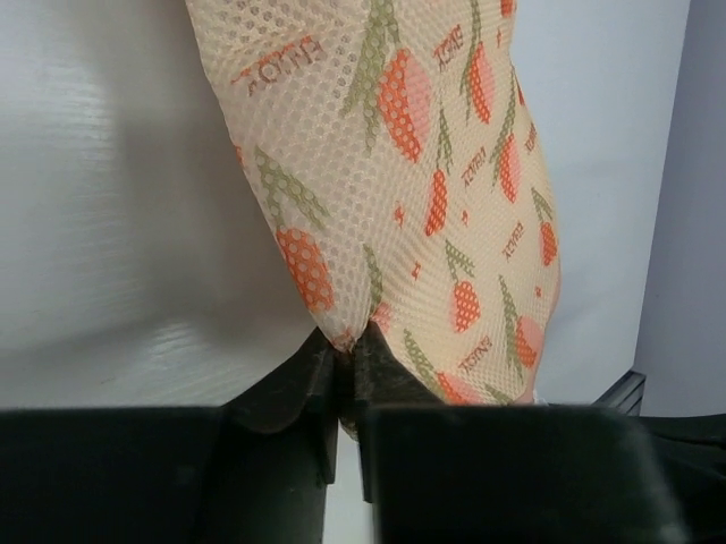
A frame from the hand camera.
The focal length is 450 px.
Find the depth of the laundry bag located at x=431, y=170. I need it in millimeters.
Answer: 166 mm.
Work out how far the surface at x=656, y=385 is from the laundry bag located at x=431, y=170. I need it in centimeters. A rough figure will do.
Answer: 62 cm.
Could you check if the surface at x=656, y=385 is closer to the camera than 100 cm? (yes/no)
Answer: Yes.
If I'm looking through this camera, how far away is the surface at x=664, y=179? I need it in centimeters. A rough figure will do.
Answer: 56 cm.
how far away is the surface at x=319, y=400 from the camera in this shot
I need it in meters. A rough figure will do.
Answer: 0.08 m.
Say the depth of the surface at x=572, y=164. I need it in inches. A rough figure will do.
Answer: 14 in.
